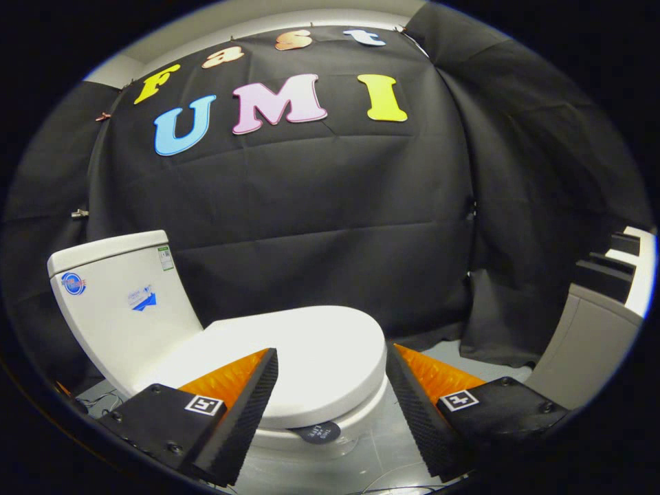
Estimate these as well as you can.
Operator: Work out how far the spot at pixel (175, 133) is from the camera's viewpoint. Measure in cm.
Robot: Roughly 68.1cm.
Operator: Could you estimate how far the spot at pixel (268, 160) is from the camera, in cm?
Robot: Roughly 73.2cm.
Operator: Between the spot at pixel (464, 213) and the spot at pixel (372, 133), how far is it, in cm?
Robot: Roughly 51.0cm.
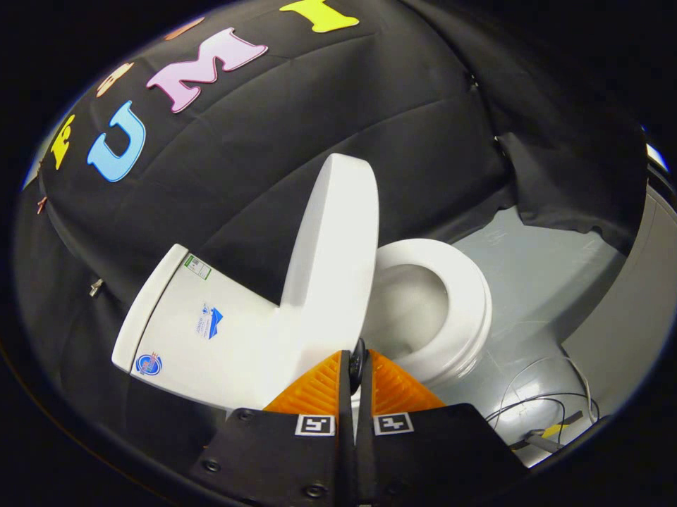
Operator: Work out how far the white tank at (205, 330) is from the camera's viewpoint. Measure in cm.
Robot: Roughly 38.3cm.
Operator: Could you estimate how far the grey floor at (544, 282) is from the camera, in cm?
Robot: Roughly 54.6cm.
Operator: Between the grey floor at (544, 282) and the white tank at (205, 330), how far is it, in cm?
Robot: Roughly 97.7cm.
